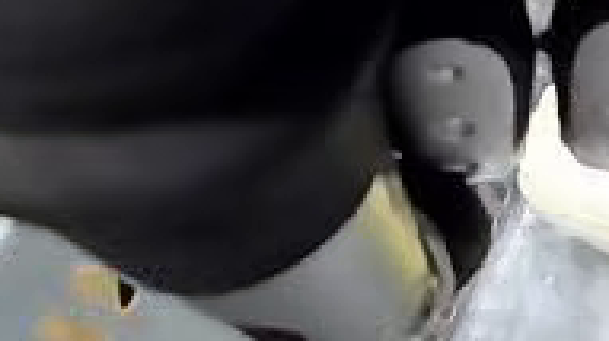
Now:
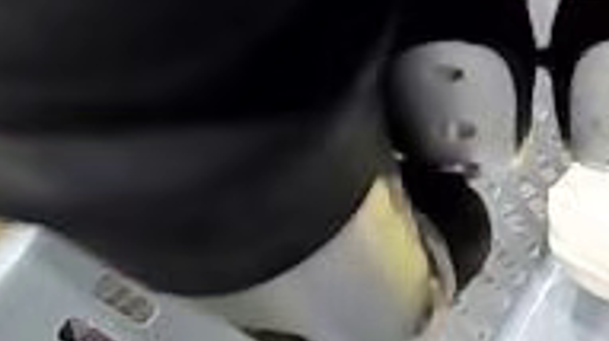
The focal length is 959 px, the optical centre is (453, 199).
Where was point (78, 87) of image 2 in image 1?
on the gripper
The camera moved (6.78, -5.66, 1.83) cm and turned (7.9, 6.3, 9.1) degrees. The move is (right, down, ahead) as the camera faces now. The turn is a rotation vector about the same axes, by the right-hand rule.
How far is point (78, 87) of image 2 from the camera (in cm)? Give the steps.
Same point in image 1: it moves with the camera, so can't triangulate
Depth ≈ 5.9 cm
